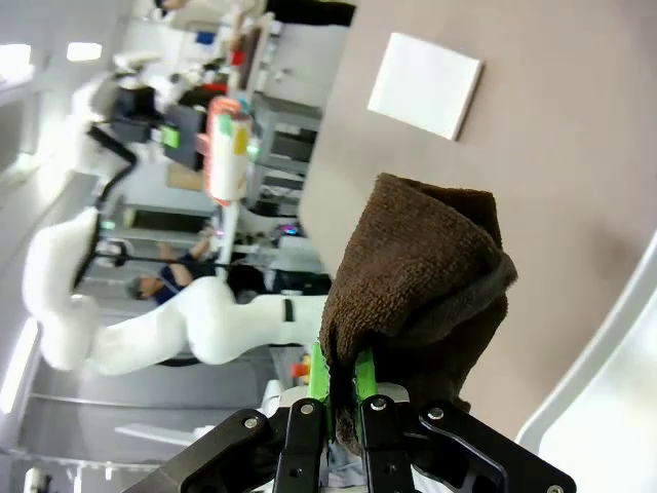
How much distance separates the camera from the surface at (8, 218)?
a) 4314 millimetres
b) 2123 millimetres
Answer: b) 2123 millimetres
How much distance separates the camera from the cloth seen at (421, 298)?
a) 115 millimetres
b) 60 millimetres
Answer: a) 115 millimetres
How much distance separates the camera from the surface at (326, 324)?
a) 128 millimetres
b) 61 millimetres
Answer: a) 128 millimetres
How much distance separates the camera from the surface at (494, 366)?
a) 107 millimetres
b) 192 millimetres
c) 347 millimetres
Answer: c) 347 millimetres
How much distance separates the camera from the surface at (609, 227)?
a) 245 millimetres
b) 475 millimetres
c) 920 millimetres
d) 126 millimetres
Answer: a) 245 millimetres
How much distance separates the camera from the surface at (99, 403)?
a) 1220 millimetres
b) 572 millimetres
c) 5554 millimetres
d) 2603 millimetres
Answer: d) 2603 millimetres
